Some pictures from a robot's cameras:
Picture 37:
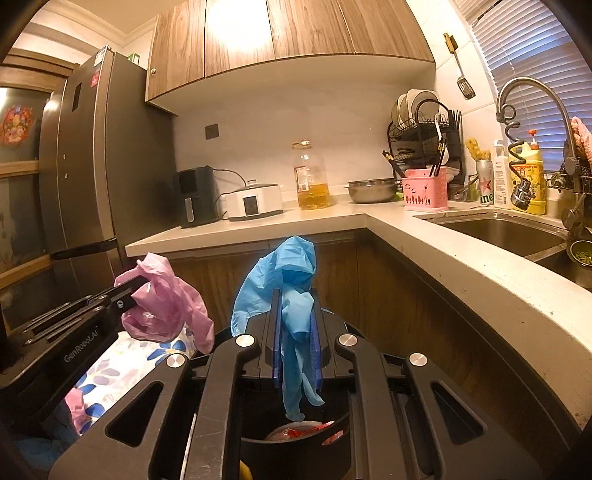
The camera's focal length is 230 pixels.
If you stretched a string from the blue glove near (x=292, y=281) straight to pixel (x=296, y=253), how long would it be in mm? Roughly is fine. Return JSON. {"result_mm": 15}
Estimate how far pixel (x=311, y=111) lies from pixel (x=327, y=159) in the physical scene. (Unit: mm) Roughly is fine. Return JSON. {"result_mm": 307}
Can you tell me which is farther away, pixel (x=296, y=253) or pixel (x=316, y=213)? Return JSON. {"result": "pixel (x=316, y=213)"}
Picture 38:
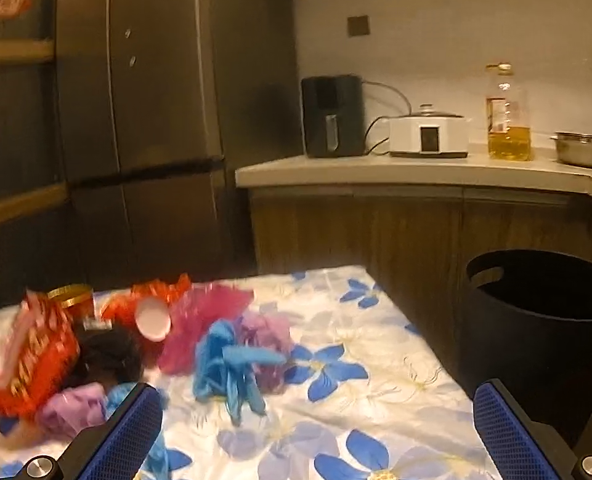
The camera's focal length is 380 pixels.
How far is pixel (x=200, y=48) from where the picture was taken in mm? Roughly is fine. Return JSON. {"result_mm": 920}
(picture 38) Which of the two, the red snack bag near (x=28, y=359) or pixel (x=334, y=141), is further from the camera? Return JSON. {"result": "pixel (x=334, y=141)"}
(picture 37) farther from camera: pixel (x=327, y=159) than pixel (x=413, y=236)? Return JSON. {"result": true}
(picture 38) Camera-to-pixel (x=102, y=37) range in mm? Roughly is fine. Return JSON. {"result_mm": 1024}
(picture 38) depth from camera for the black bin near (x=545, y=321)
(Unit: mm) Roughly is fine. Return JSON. {"result_mm": 295}
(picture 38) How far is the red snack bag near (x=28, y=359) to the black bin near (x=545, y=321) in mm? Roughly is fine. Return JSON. {"result_mm": 503}
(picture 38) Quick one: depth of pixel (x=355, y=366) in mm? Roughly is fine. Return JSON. {"result_mm": 387}
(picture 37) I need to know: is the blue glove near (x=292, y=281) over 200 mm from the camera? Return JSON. {"result": false}
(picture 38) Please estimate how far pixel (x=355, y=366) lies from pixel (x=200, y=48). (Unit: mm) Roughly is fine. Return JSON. {"result_mm": 909}
